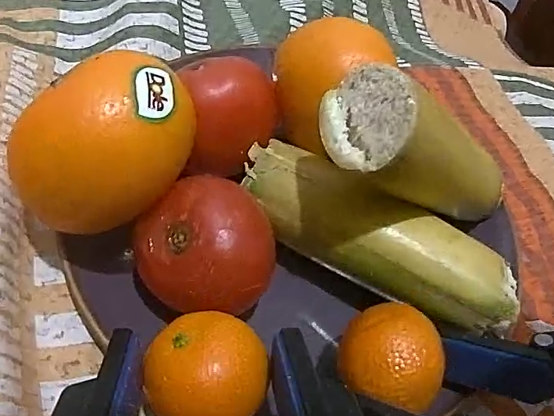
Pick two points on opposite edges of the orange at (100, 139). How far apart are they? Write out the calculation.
Physical span ≈ 4.7 cm
Opposite edges: (56, 80), (149, 205)
Span in the image = √((149 − 56)² + (205 − 80)²) = 156 px
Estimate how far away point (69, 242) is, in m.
0.16
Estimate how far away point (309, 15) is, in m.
0.29
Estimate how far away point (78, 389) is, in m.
0.10
